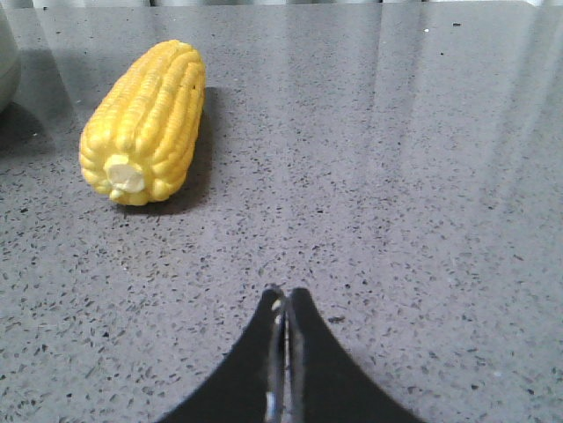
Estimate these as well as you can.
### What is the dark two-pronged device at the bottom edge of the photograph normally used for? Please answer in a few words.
Grasping and holding objects

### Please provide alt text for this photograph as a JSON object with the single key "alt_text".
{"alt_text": "A piece of yellow corn rests on a speckled grey surface, with dark gripper fingers visible at the bottom edge."}

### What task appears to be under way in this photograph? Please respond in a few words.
Possibly reaching for the corn

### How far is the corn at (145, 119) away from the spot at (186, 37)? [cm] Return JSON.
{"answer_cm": 29.2}

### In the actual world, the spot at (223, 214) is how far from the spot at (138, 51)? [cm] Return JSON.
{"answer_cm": 27.9}

